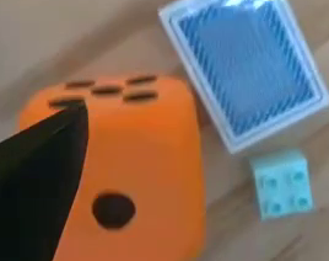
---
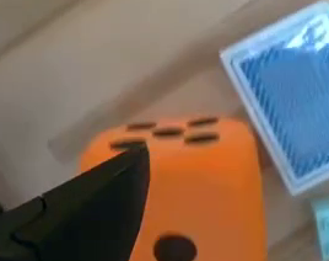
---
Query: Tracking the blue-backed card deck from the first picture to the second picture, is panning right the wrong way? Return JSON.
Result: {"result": "no"}
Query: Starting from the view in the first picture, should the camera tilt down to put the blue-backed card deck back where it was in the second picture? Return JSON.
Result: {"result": "no"}
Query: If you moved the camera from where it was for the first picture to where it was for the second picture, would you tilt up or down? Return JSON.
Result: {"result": "up"}
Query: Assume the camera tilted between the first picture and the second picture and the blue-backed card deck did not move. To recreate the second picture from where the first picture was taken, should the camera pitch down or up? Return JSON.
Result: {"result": "up"}
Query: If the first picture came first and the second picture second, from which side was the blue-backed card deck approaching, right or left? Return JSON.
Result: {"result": "left"}
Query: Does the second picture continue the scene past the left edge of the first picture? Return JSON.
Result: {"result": "yes"}
